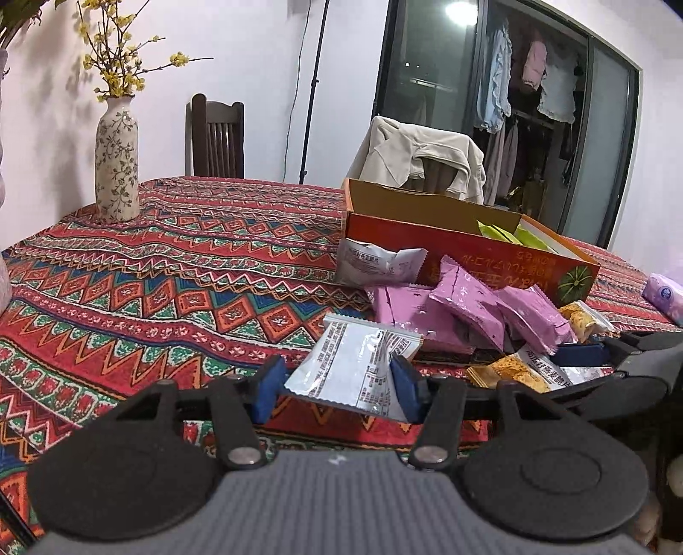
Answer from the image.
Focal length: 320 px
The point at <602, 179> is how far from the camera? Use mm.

1901 millimetres

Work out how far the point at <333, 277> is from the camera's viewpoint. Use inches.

11.8 inches

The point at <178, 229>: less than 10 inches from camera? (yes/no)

no

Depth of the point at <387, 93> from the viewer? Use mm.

1773 millimetres

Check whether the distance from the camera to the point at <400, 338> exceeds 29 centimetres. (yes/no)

no

